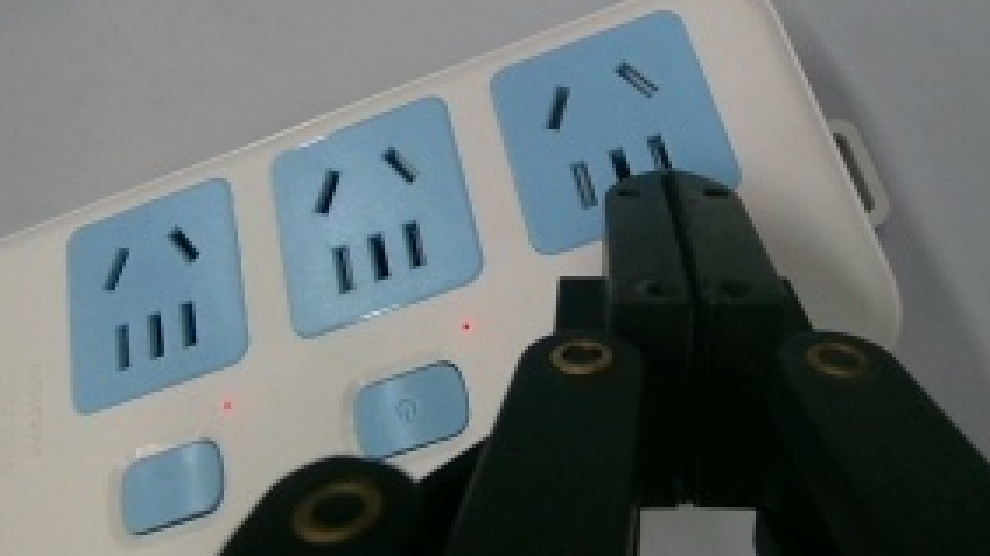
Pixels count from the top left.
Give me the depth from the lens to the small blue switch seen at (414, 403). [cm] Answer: 11.5
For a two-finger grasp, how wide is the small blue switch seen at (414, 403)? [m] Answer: 0.011
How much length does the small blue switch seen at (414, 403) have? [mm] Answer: 18
